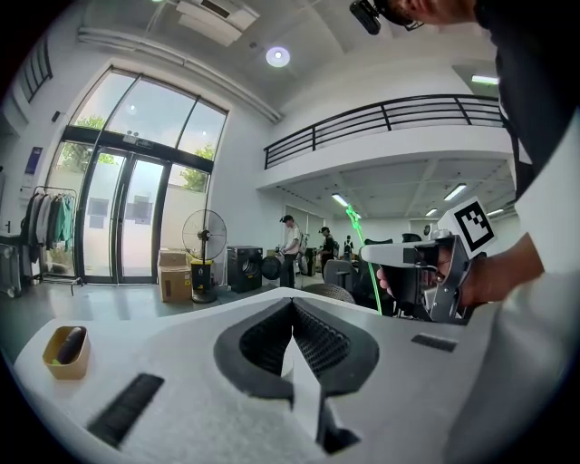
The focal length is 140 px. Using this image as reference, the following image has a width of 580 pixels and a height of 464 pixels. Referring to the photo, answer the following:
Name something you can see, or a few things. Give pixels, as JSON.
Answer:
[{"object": "stick", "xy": [372, 282]}]

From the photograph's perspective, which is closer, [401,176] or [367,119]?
[367,119]

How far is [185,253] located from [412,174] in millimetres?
5085

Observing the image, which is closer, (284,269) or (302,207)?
(284,269)

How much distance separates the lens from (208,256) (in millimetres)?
2156

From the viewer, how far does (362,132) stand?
2234 millimetres

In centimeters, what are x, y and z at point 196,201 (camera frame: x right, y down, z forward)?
(-213.0, -65.8, 270.0)

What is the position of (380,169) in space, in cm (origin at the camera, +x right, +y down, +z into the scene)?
(199.8, -135.6, 257.5)

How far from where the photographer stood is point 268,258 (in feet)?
9.165

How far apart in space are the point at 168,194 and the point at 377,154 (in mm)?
4011

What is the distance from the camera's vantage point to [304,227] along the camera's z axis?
18.639ft

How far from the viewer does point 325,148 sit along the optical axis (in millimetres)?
2462

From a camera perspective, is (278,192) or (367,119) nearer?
(367,119)

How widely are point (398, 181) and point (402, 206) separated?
2.286m

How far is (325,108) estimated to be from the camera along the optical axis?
2746 mm

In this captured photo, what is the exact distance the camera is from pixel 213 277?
2.594 m

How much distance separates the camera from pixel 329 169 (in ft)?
8.063

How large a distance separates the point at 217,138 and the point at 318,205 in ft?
15.069
